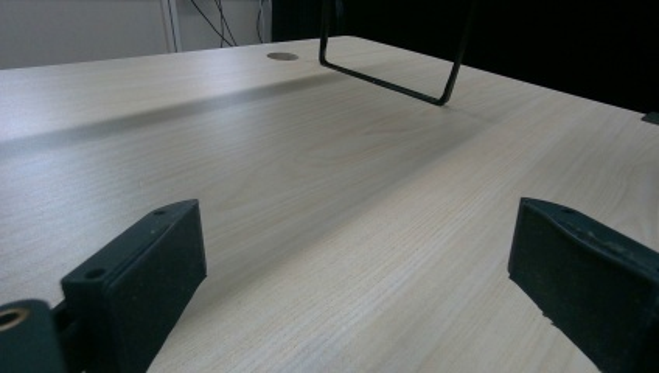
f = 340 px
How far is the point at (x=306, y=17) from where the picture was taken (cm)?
143.9 cm
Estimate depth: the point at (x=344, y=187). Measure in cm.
23.3 cm
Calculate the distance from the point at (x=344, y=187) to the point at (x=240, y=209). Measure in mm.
72 mm
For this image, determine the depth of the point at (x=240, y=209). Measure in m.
0.202 m
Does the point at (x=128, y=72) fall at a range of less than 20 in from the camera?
Yep
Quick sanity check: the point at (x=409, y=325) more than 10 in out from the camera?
Nope
